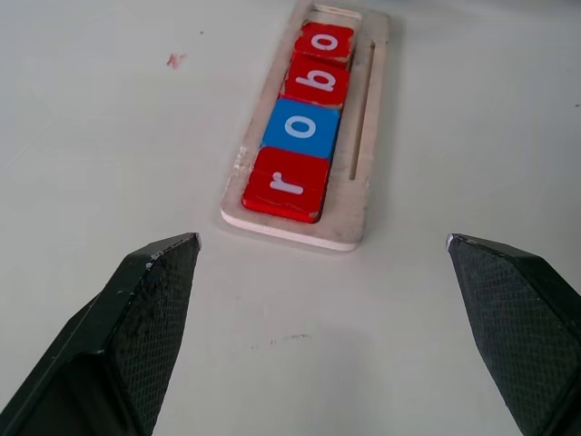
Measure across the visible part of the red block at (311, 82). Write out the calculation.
Physical size ≈ 3.0 cm
Edge pixels: (287, 75), (346, 93)
Size in the image = √((346 - 287)² + (93 - 75)²) = 62 px
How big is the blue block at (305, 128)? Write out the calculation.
Physical size ≈ 3.0 cm
Edge pixels: (269, 121), (335, 135)
Size in the image = √((335 - 269)² + (135 - 121)²) = 67 px
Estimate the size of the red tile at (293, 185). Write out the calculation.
Physical size ≈ 3.0 cm
Edge pixels: (251, 176), (324, 193)
Size in the image = √((324 - 251)² + (193 - 176)²) = 75 px
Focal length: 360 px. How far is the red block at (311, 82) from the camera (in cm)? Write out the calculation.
Depth = focal length × physical size / size in the image = 360 × 3.0 / 62 = 17.4 cm
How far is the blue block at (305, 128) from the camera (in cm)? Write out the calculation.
Depth = focal length × physical size / size in the image = 360 × 3.0 / 67 = 16.1 cm
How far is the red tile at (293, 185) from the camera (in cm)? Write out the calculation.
Depth = focal length × physical size / size in the image = 360 × 3.0 / 75 = 14.4 cm
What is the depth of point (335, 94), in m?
0.17
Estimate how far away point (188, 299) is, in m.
0.09
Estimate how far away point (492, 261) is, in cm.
8.0
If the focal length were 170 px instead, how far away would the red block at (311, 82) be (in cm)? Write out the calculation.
Depth = focal length × physical size / size in the image = 170 × 3.0 / 62 = 8.2 cm
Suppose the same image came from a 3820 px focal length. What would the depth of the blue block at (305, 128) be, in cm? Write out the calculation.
Depth = focal length × physical size / size in the image = 3820 × 3.0 / 67 = 171.0 cm
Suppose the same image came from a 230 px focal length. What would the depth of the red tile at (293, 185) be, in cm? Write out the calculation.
Depth = focal length × physical size / size in the image = 230 × 3.0 / 75 = 9.2 cm
